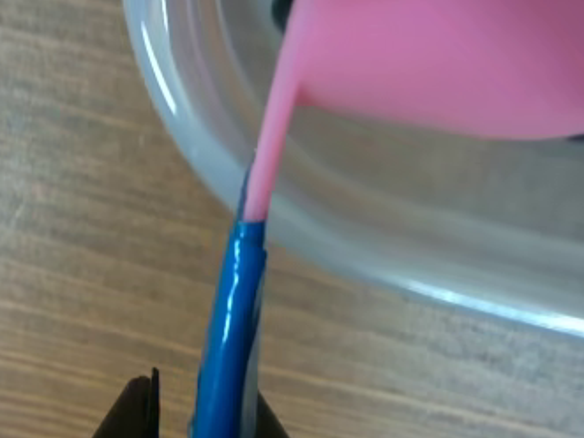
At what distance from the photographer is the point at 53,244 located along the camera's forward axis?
0.561ft

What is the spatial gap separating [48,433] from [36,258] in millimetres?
94

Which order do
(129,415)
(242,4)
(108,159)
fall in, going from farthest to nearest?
1. (108,159)
2. (242,4)
3. (129,415)

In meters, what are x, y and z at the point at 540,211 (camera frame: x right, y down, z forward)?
(0.063, -0.002, 0.161)

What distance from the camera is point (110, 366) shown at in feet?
0.659

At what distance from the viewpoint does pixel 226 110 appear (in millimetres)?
145

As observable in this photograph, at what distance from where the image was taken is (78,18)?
132 millimetres

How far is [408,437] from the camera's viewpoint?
213 mm

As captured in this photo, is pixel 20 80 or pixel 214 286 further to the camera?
pixel 214 286

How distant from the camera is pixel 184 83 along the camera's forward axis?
141mm

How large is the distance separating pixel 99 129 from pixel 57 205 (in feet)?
0.101

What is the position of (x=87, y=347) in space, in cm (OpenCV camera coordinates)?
(-7.3, 4.6, 19.6)

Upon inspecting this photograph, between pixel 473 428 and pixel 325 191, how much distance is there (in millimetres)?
106

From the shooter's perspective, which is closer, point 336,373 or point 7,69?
point 7,69

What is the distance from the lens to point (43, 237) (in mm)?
169

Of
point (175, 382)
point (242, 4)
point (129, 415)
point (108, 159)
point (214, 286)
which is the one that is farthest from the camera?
point (175, 382)

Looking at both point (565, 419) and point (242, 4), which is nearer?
point (242, 4)

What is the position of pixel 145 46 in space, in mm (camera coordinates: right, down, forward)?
(-36, -43, 136)

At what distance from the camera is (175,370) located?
0.200 meters

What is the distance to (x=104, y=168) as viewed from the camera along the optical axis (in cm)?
15.6

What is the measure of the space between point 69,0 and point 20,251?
84 millimetres

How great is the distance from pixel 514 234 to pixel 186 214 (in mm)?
89
